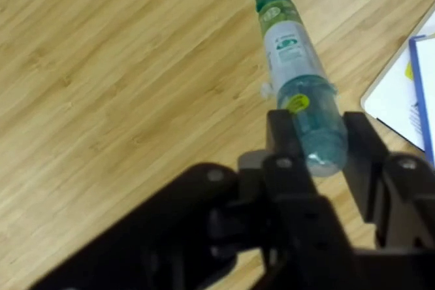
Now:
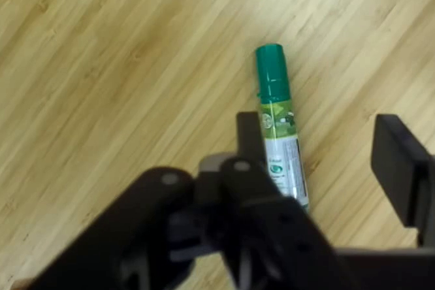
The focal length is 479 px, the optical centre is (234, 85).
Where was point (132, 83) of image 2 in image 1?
[128, 162]
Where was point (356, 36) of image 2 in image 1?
hidden
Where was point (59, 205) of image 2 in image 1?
[46, 242]
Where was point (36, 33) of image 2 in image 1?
[55, 102]
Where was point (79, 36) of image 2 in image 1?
[92, 113]
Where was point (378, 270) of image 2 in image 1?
on the gripper
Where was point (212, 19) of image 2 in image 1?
[208, 127]
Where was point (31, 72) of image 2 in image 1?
[45, 133]
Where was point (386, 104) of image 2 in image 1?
hidden
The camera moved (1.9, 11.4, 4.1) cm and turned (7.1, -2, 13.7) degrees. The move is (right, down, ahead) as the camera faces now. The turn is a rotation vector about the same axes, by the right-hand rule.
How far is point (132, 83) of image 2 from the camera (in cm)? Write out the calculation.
Match in image 1: (128, 162)
Lens distortion: small
Corrected for the turn = (128, 162) rotated by (-7.1, 2, -13.7) degrees = (171, 245)
Shift in y = 245 - 83 = 162 px
Pixels from centre = 245 - 85 = 160 px
Depth = (focal length * move down - pixels from centre * move ahead) / shift = (479 * 11.4 - 160 * 4.1) / 162 = (5460.6 - 656) / 162 = 4804.6 / 162 = 29.7 cm
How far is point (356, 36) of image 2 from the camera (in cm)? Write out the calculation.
Match in image 1: hidden, so can't triangulate
Estimated depth ≈ 29.5 cm
